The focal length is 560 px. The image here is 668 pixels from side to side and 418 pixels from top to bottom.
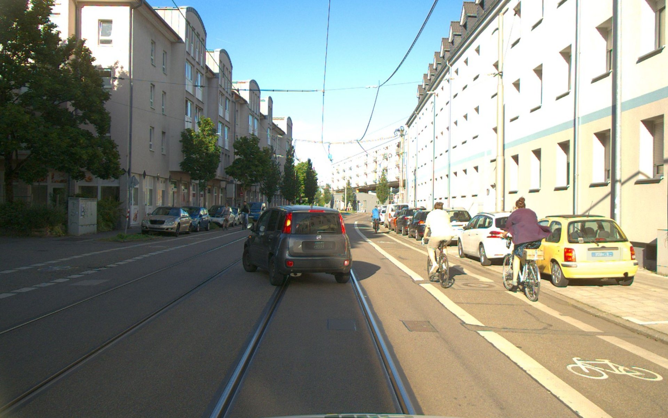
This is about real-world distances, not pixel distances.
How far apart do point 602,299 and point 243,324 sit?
645 centimetres

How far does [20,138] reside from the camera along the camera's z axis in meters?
25.6

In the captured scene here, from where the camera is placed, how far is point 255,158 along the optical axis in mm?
54816

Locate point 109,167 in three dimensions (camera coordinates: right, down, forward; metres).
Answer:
(-11.37, -1.77, 27.73)

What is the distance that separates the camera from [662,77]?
13739mm

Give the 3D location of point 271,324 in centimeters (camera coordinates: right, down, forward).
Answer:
(-89, 149, 741)

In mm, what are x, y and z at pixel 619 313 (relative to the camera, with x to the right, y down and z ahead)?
(4377, 1602, 8771)

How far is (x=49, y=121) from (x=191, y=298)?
22.2m

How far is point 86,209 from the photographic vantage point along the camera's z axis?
26.0 m

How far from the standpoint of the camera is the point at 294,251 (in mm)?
10533

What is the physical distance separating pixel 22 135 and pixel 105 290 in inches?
625

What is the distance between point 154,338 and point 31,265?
9.00 m

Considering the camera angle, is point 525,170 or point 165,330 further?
point 525,170

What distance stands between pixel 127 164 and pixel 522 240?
27.9 metres

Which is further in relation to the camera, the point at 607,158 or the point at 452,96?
the point at 452,96

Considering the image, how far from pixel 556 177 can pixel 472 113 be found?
12394mm

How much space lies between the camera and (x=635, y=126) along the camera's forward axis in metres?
14.9

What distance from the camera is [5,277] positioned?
38.9 feet

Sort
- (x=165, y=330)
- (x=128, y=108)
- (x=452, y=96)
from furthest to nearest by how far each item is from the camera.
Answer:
1. (x=452, y=96)
2. (x=128, y=108)
3. (x=165, y=330)

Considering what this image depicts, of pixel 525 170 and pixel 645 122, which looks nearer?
pixel 645 122

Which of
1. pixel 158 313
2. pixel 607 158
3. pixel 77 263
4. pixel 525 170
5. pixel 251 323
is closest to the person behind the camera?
pixel 251 323

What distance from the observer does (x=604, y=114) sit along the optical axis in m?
16.5

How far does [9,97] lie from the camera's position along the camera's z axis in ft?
92.4
